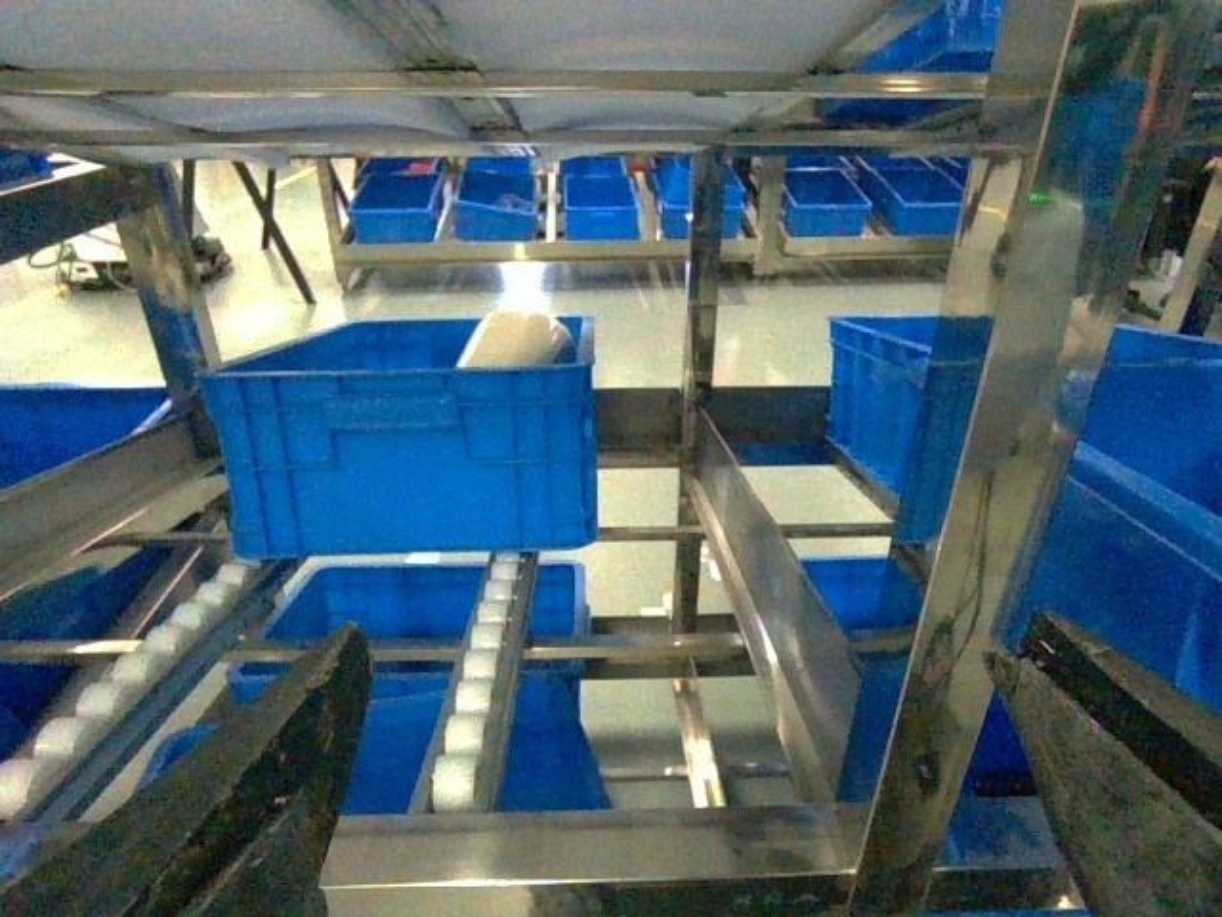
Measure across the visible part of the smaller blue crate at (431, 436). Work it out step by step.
Real size ≈ 30.4 cm
Endpoints: (222, 442), (596, 432)
Size in pixels = √((596 - 222)² + (442 - 432)²) = 374 px
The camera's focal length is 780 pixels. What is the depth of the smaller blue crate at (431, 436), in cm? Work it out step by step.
Distance from the camera = focal length · real size / size in pixels = 780 · 30.4 / 374 = 63.4 cm
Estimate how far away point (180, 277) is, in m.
0.902
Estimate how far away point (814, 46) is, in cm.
37.0
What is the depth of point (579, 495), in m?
0.656
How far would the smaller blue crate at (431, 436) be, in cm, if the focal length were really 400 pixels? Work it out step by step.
Distance from the camera = focal length · real size / size in pixels = 400 · 30.4 / 374 = 32.5 cm
